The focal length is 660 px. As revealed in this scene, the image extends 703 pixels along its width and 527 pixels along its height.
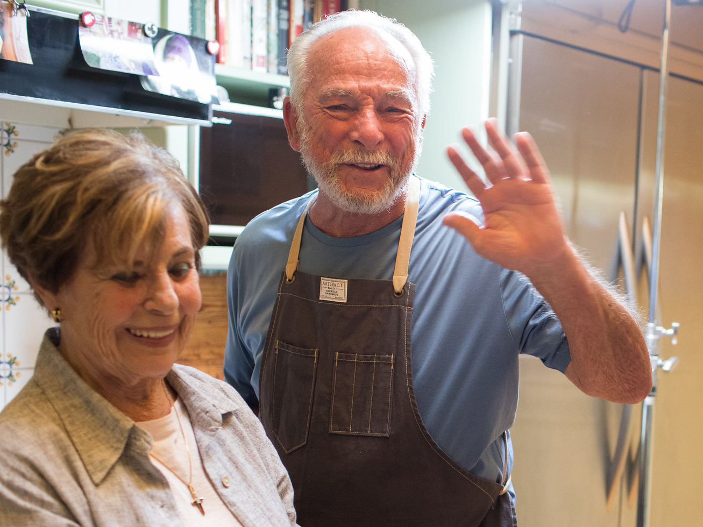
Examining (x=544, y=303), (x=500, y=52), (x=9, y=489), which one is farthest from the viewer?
(x=500, y=52)

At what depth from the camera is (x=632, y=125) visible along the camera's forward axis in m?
2.28

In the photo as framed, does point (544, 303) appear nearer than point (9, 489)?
No

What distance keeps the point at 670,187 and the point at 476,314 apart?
1.47 m

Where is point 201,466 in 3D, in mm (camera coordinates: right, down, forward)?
(-204, 276, 901)

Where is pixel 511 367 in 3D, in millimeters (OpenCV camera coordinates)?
(302, 197, 1252)

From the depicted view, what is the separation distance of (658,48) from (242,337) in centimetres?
173

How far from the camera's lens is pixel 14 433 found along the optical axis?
729 mm

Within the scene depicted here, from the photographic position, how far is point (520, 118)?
2089 mm

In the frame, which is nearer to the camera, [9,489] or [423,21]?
[9,489]

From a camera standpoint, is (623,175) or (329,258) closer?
(329,258)

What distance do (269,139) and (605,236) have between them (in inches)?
46.5

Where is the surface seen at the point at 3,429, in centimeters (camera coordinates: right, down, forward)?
(-38, 18, 73)

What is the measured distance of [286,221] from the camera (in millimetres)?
1471

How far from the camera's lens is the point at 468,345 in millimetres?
1239

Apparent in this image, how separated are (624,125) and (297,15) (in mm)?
1170

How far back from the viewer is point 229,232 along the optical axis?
1975 mm

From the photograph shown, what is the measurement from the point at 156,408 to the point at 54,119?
134cm

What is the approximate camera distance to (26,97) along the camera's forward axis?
1335mm

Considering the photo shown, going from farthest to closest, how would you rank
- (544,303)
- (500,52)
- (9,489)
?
(500,52) > (544,303) > (9,489)

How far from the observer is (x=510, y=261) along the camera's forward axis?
1014 mm

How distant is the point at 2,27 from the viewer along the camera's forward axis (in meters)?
1.28

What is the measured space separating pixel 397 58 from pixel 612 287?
23.0 inches
